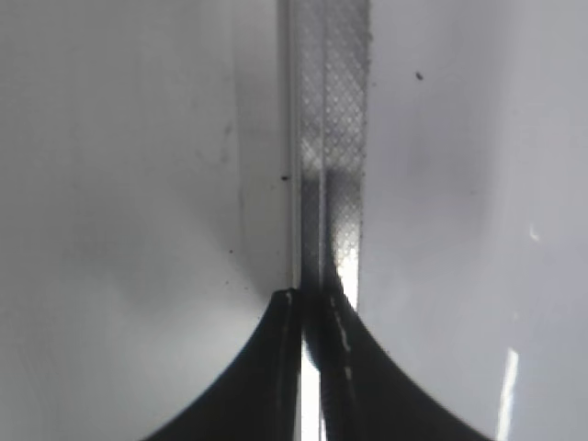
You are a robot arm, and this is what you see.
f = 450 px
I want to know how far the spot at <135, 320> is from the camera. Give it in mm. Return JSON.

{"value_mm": 113}

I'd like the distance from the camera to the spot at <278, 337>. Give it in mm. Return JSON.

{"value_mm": 92}

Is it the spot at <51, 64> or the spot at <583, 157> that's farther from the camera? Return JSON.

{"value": "spot at <583, 157>"}

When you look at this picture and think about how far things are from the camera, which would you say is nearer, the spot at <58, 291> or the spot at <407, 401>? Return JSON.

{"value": "spot at <407, 401>"}

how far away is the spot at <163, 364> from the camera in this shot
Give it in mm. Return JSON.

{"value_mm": 119}

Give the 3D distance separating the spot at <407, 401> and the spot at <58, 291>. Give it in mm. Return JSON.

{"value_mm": 83}

